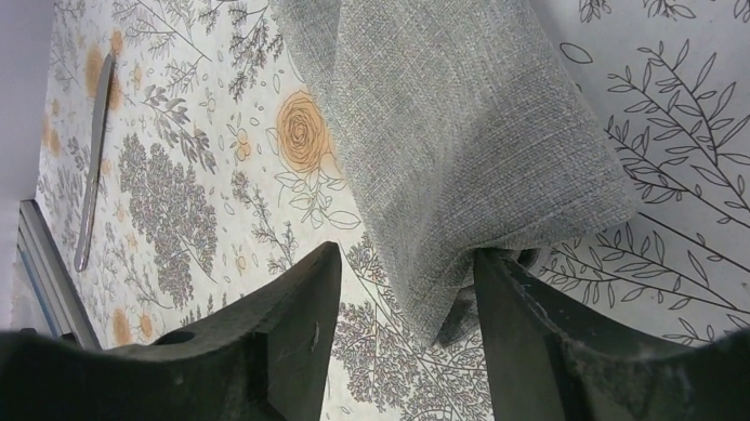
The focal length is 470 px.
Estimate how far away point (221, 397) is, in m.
0.058
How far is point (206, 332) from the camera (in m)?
0.077
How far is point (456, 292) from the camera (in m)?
0.165
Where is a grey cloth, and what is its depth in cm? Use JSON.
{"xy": [483, 169], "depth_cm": 13.9}
